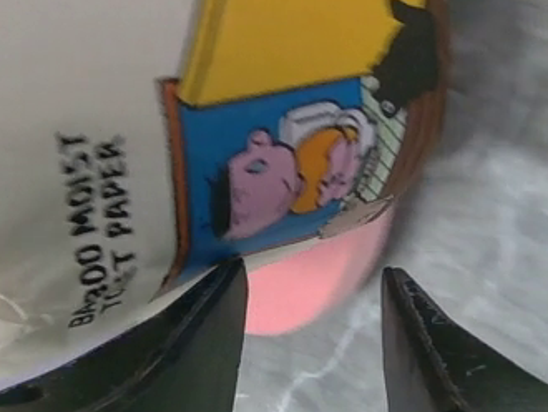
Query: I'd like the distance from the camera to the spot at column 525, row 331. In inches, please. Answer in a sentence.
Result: I'd say 7.6in.
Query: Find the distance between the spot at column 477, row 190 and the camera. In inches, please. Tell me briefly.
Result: Around 7.5in.
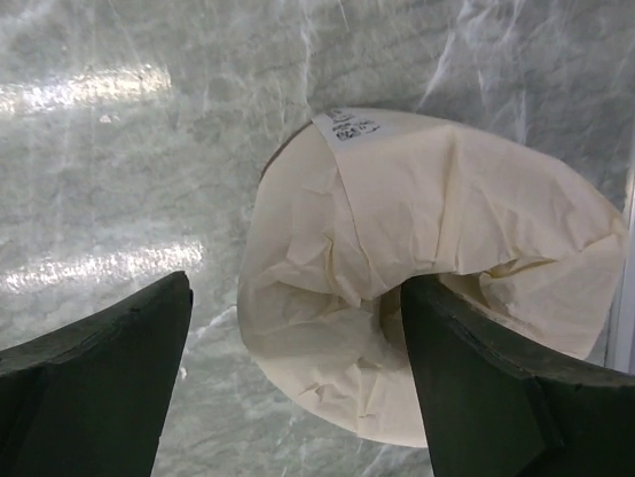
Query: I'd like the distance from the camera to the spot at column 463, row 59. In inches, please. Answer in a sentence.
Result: I'd say 8.5in.
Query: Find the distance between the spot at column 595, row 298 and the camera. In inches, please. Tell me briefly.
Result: Around 5.3in.
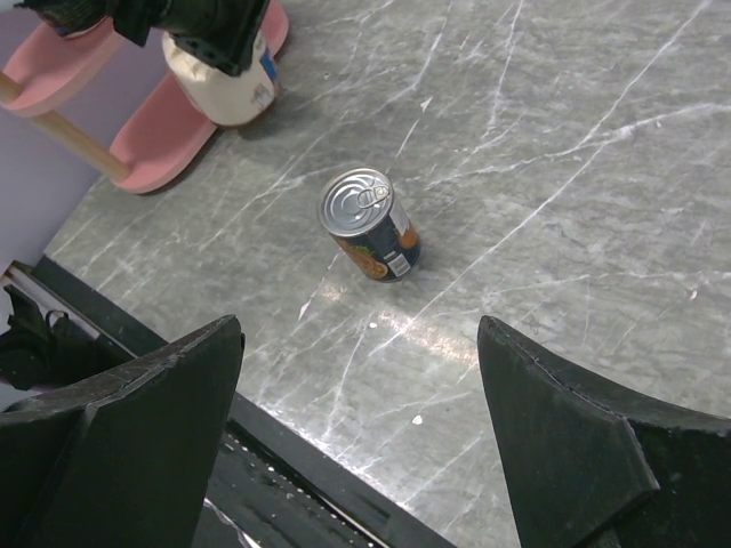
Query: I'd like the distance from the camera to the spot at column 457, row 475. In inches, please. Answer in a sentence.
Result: I'd say 15.2in.
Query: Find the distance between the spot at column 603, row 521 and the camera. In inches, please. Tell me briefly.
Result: Around 2.7in.
